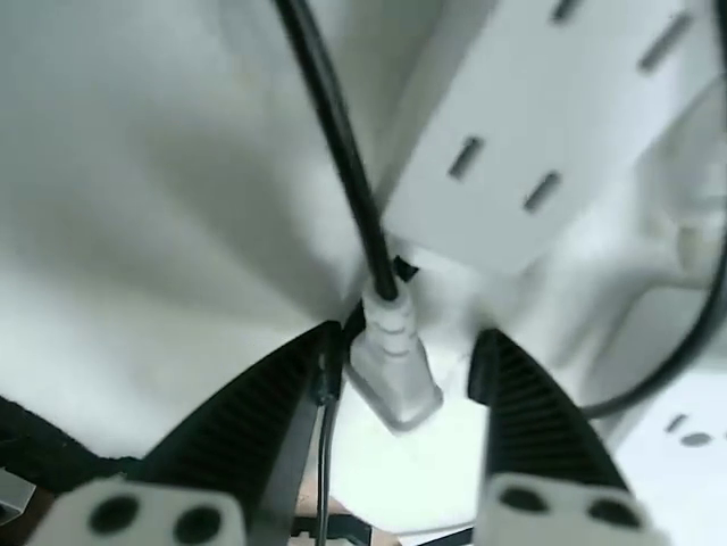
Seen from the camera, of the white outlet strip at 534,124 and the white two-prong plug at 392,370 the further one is the white two-prong plug.
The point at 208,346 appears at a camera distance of 13.4 cm.
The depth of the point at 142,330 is 13.2 cm.
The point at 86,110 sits 9.2 cm from the camera.
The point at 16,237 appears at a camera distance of 11.5 cm.
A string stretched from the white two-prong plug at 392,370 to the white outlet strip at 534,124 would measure 6.3 cm.
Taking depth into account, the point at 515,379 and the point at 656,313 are 3.3 cm apart.
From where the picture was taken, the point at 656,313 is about 10.7 cm away.
